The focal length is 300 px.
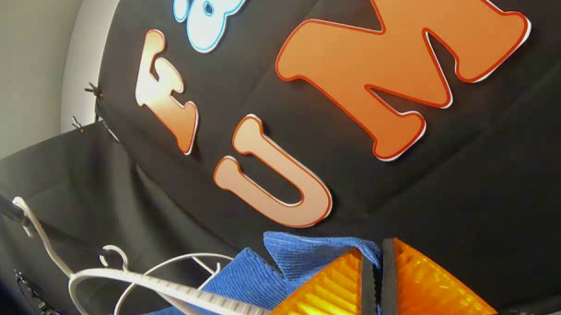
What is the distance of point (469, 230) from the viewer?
0.54 meters

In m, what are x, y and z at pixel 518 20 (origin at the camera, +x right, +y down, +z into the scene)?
(0.347, -0.231, 0.294)

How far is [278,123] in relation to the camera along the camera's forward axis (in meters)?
0.61

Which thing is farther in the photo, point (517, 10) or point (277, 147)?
point (277, 147)

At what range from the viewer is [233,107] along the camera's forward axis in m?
0.65

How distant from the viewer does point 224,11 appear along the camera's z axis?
0.56 metres

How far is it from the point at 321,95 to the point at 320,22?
150 millimetres

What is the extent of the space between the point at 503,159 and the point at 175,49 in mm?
777

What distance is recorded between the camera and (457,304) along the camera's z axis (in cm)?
7.9

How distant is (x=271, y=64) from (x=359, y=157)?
26.7 centimetres

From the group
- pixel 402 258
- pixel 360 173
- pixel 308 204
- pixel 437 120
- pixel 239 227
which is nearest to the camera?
pixel 402 258

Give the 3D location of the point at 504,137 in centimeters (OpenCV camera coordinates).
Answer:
(37.6, -2.7, 40.1)

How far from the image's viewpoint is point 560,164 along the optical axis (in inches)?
14.39

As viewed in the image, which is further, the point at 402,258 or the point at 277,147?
the point at 277,147

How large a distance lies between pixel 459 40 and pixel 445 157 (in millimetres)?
239

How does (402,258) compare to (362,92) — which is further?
(362,92)

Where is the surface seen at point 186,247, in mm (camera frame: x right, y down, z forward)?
(-323, 332, 904)

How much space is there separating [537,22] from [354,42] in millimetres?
313

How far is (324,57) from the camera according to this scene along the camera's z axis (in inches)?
19.15

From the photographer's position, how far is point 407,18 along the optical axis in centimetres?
38.5

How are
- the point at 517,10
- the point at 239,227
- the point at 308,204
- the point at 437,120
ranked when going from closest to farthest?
the point at 517,10 → the point at 437,120 → the point at 308,204 → the point at 239,227

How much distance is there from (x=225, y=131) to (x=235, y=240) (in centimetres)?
42.2

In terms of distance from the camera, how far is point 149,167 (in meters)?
0.95
